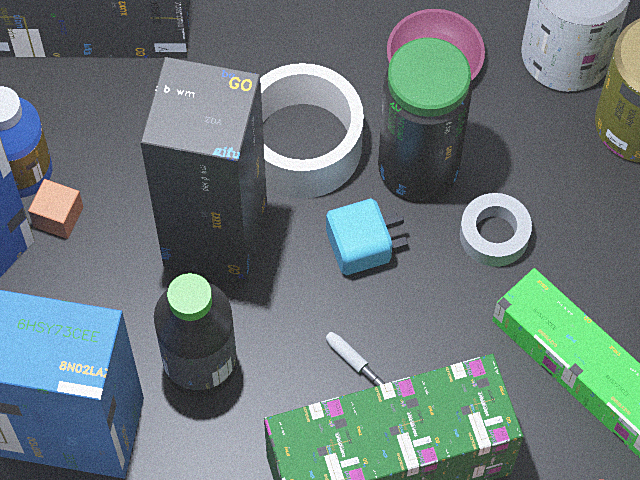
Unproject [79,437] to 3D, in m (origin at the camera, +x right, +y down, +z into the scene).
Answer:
(-0.167, 0.137, 1.239)

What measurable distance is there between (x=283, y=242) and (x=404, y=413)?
0.21 metres

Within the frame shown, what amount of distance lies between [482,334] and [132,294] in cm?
27.0

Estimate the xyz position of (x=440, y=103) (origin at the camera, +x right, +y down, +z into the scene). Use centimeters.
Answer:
(8.6, -9.7, 127.3)

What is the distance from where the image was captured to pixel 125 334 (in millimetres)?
1212

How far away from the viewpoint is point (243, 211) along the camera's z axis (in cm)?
126.9

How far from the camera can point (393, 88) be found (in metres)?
1.28

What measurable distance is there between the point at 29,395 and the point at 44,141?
10.61 inches

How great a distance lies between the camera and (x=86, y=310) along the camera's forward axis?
1.18 m

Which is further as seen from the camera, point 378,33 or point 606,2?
point 378,33

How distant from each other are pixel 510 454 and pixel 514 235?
191 mm

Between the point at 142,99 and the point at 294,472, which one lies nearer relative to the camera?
the point at 294,472

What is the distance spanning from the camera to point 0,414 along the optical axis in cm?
122.4

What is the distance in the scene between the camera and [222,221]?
4.212 feet

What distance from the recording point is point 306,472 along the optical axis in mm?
1222

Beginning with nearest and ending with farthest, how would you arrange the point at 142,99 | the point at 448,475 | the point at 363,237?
the point at 448,475, the point at 363,237, the point at 142,99

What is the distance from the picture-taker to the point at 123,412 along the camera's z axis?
4.120 feet
